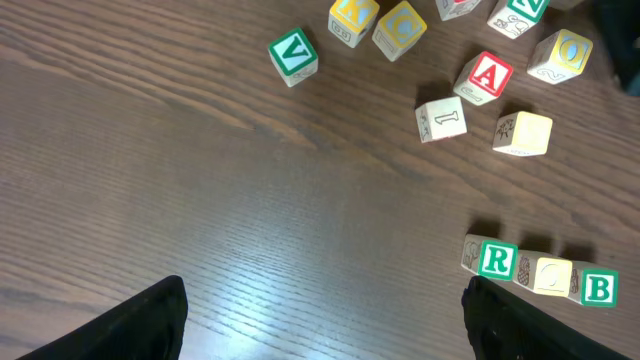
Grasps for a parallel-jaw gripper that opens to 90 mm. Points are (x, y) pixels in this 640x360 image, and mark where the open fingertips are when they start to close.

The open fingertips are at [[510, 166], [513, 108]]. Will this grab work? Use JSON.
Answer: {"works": true}

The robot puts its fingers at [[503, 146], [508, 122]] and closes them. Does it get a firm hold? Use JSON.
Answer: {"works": false, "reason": "too_narrow"}

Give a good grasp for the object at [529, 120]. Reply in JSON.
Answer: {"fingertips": [[474, 128], [553, 142]]}

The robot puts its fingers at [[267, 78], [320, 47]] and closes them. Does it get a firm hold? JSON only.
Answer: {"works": true}

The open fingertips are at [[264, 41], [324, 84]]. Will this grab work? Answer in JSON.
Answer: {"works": true}

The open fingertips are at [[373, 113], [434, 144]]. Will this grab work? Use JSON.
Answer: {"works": false, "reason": "finger_hits_object"}

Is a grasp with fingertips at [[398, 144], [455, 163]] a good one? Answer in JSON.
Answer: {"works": false, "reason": "slips"}

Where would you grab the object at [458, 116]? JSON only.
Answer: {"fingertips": [[400, 126], [469, 117]]}

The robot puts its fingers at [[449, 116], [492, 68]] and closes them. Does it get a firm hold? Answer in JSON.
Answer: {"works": false, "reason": "blocked"}

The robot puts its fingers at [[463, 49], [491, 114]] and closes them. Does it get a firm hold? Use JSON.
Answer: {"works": true}

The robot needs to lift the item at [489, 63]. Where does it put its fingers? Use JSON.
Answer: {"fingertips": [[449, 67], [501, 97]]}

